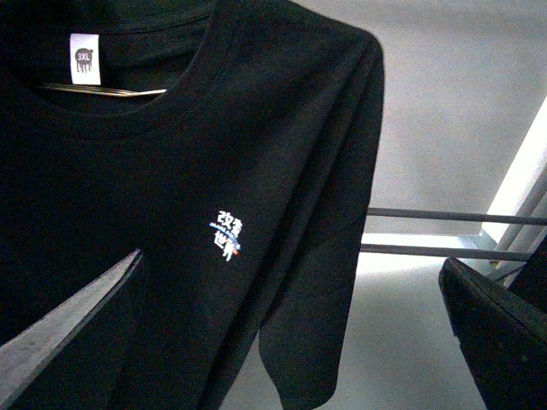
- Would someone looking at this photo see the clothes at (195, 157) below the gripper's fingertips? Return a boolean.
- False
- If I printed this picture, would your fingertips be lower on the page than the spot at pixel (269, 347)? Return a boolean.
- False
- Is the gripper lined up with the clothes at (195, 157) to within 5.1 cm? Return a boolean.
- False
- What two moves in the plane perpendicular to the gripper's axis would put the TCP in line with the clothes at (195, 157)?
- 5.4 cm to the left; 3.5 cm down
